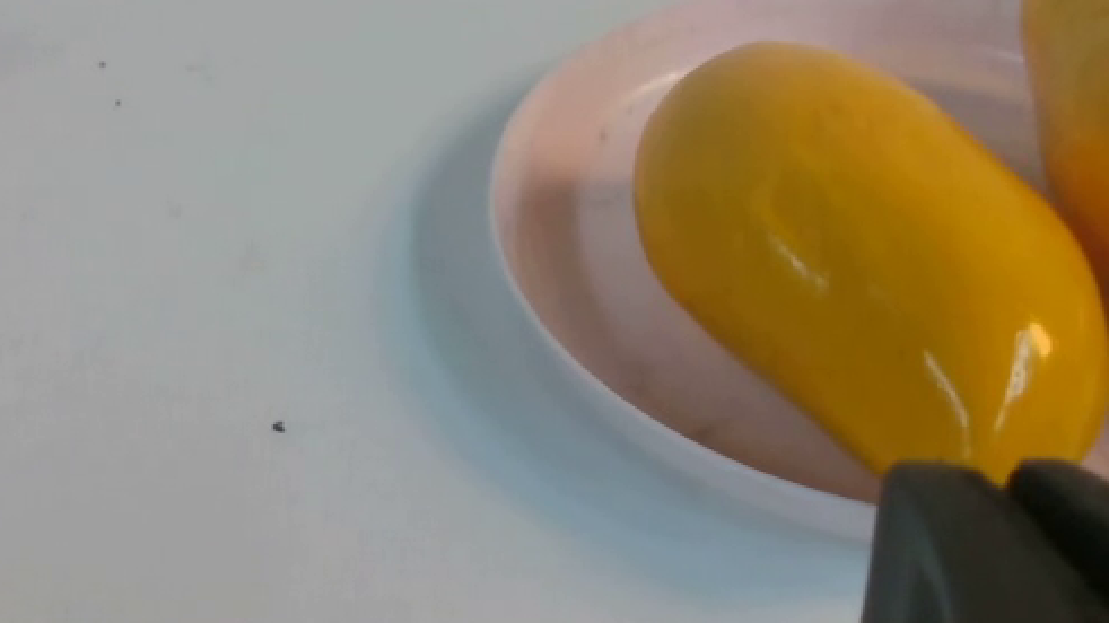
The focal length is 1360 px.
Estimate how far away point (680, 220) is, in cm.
27.0
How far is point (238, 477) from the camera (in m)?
0.281
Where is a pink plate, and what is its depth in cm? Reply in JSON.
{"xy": [665, 387], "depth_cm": 29.1}
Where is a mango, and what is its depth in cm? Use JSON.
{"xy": [857, 247], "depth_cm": 24.3}
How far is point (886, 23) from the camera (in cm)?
36.6
